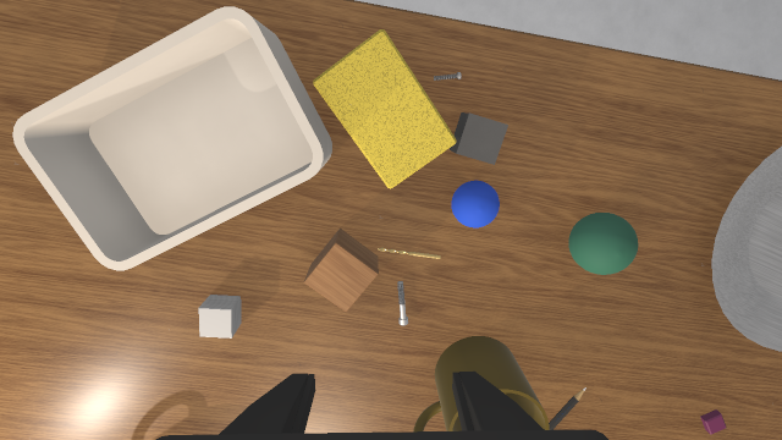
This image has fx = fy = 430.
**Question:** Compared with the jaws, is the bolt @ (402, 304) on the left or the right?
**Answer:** The side of the gripper that the bolt @ (402, 304) is on is the right.

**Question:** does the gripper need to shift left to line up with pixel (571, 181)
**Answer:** nope

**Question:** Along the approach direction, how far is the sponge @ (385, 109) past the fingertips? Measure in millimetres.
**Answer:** The approach depth from the fingertips to the sponge @ (385, 109) is about 231 millimetres.

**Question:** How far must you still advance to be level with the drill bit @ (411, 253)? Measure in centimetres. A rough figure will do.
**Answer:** Along the tool axis, the drill bit @ (411, 253) sits beyond the tool tip by 27 centimetres.

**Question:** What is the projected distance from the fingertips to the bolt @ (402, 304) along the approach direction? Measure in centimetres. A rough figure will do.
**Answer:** The axial distance from the jaws to the bolt @ (402, 304) is 26 centimetres.

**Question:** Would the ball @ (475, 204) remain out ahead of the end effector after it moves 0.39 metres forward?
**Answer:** nope

